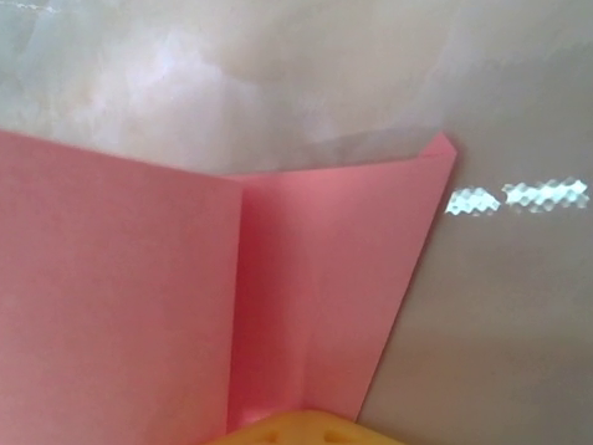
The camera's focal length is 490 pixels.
In camera coordinates, pixel (x=436, y=436) has a depth of 0.076m.
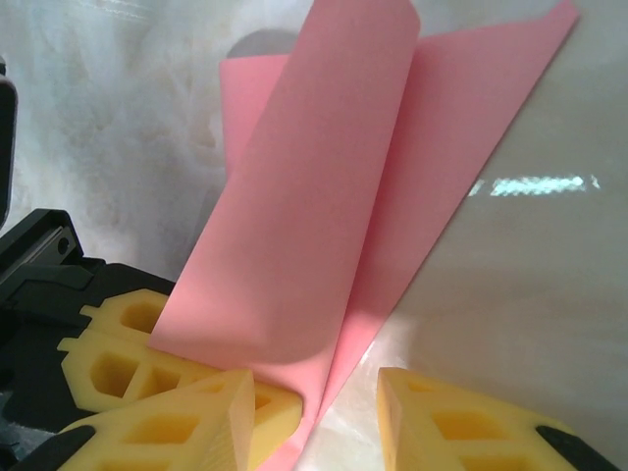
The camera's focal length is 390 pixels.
In camera coordinates, pixel (x=269, y=402) has a depth of 0.098m.
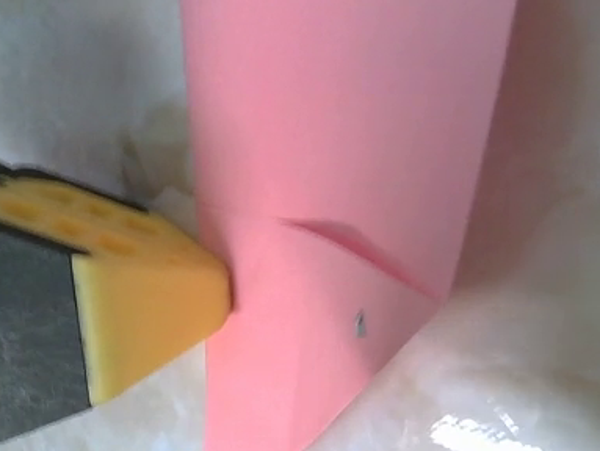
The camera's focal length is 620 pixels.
In camera coordinates, pixel (x=489, y=329) has a depth of 0.108m.
